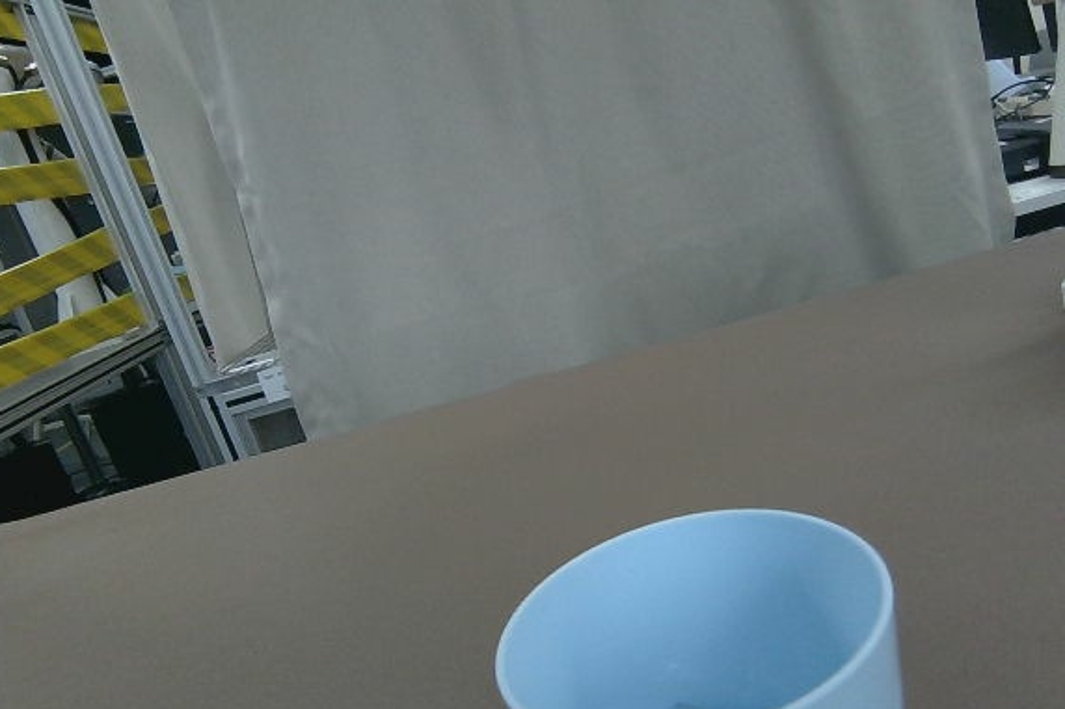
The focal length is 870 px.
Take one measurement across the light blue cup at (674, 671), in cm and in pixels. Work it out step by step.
True size ~ 7.9 cm
Endpoints: (496, 671), (898, 671)
Apparent size = 898 - 496 = 402 px
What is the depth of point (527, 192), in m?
1.200
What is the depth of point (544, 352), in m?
1.248
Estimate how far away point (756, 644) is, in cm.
21.1
